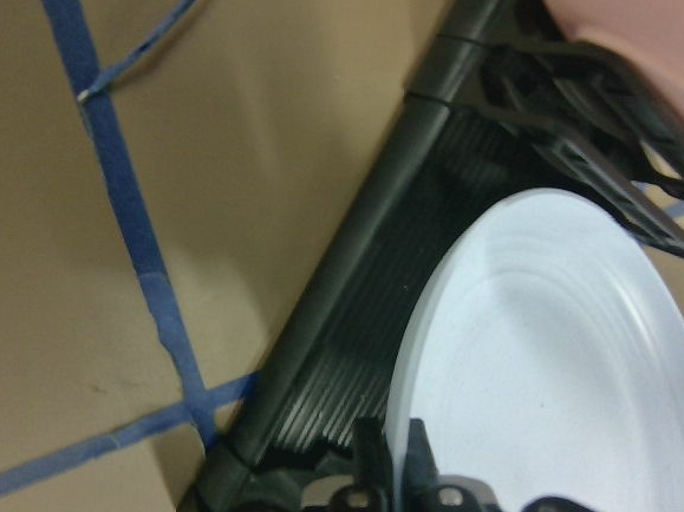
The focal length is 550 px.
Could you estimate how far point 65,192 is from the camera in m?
0.175

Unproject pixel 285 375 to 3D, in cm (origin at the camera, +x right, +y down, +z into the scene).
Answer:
(-2.2, 4.7, 21.6)

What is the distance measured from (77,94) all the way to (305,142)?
0.251 feet

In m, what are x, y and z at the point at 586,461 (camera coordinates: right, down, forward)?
(0.097, 0.082, 0.216)

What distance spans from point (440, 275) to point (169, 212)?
3.74 inches

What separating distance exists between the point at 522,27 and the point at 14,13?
0.169 m

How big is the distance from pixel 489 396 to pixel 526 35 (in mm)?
135

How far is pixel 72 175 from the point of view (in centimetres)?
17.4

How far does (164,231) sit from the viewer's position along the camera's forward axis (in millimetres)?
192

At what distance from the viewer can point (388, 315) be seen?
0.751 feet

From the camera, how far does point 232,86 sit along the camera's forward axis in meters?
0.188

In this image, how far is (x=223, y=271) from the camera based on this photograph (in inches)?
8.04

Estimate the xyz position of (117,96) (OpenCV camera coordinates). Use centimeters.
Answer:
(-7.1, -5.1, 17.4)

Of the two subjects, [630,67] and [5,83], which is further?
[630,67]

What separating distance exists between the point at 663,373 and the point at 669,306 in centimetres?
2.9

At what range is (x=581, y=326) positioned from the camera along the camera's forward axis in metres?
0.221

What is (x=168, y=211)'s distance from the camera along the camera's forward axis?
190mm

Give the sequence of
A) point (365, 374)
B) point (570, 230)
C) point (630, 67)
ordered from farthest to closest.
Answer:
point (365, 374) → point (570, 230) → point (630, 67)

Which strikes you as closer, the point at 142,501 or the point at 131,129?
the point at 131,129

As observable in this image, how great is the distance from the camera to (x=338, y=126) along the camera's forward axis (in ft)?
0.681

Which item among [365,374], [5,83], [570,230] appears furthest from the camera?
[365,374]

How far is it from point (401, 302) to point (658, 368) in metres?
0.114

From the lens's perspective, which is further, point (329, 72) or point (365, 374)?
point (365, 374)
